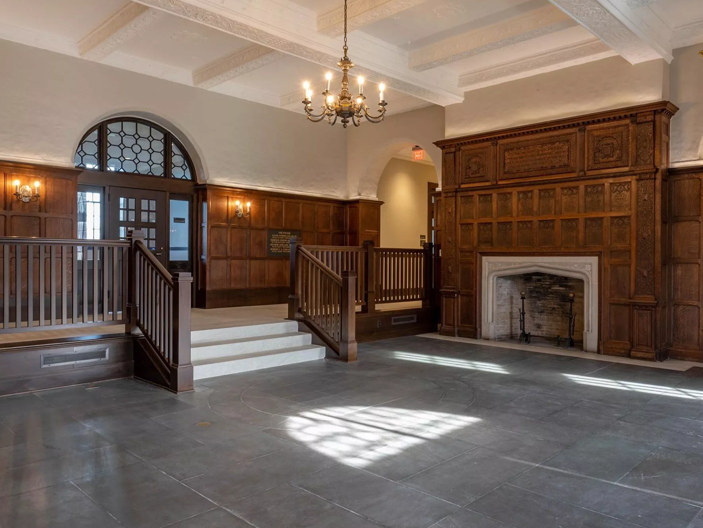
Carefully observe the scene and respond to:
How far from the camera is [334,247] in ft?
27.6

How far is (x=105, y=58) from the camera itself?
8.89 meters

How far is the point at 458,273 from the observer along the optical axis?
936 centimetres

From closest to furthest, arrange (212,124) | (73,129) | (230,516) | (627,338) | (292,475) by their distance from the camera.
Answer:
(230,516) → (292,475) → (627,338) → (73,129) → (212,124)

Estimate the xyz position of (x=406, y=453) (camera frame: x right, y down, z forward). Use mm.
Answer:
(388, 1315, 3786)

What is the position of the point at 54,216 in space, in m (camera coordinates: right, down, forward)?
(-4.38, -0.70, 8.56)

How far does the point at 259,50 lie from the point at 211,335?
4209 millimetres

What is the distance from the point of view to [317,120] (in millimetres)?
6582

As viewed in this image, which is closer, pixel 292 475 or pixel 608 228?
pixel 292 475

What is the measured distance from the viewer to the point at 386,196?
44.7 ft

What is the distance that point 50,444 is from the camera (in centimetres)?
408

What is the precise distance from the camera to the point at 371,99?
400 inches

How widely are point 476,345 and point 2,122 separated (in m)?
7.57

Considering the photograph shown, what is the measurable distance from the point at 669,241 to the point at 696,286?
693 millimetres

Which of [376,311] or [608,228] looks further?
[376,311]

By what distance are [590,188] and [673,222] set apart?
120 cm

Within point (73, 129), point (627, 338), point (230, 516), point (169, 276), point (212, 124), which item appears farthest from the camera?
point (212, 124)

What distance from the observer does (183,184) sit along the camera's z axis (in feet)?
33.7

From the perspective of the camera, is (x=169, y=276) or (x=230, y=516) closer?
(x=230, y=516)

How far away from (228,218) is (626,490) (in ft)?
28.4

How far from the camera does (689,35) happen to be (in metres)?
6.85

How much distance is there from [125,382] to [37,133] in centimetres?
451

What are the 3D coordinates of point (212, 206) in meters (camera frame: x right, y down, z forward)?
(-2.53, -1.06, 10.33)
